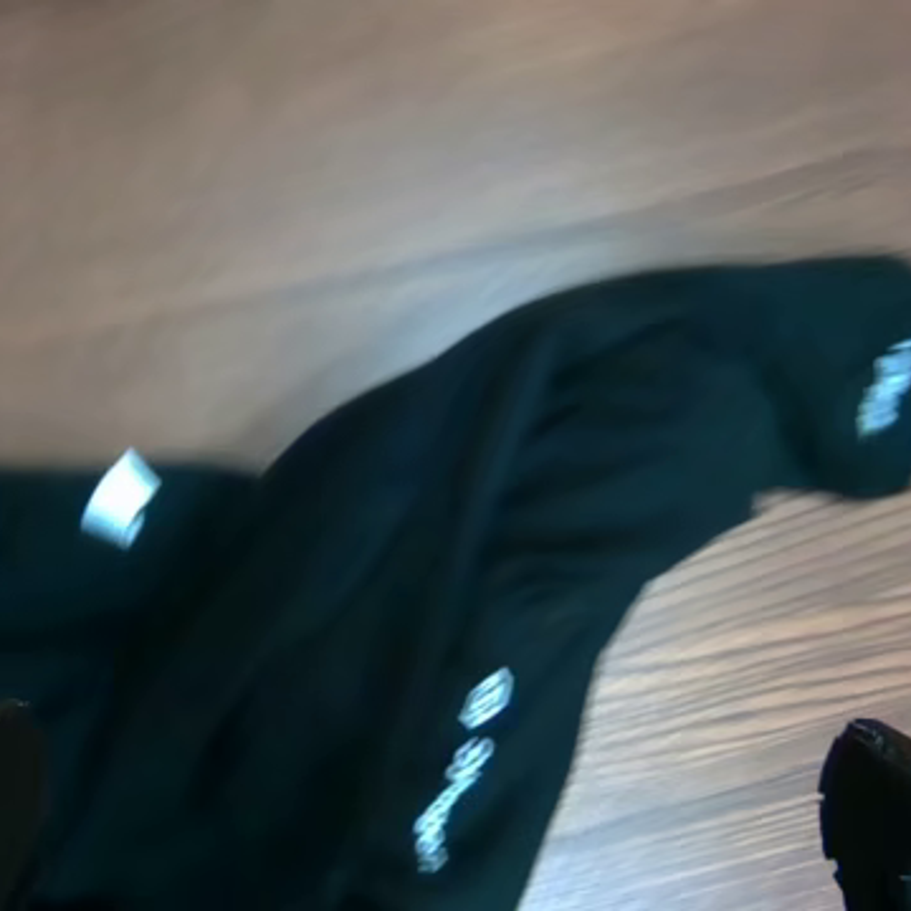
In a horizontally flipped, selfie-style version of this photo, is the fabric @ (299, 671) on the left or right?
right
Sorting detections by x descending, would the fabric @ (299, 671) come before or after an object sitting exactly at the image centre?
after
